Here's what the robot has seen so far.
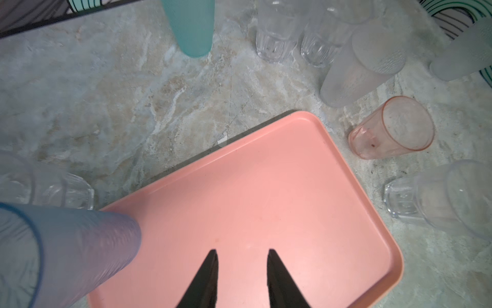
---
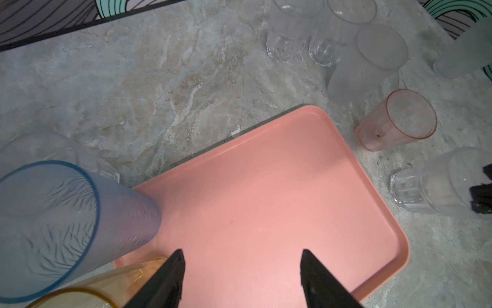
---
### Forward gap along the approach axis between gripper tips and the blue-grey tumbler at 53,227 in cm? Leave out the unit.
4.9

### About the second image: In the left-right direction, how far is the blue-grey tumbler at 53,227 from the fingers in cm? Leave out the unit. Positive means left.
17.1

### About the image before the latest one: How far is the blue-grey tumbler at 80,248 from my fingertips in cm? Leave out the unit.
12.0

